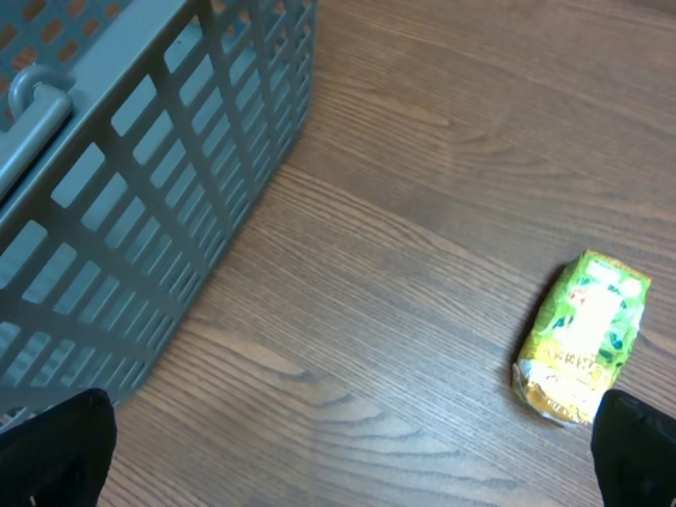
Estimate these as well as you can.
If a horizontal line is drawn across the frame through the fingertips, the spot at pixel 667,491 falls below it.
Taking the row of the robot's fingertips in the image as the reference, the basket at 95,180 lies above it.
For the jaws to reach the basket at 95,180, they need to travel 0.10 metres to the left, 0.02 metres up and 0.10 metres forward.
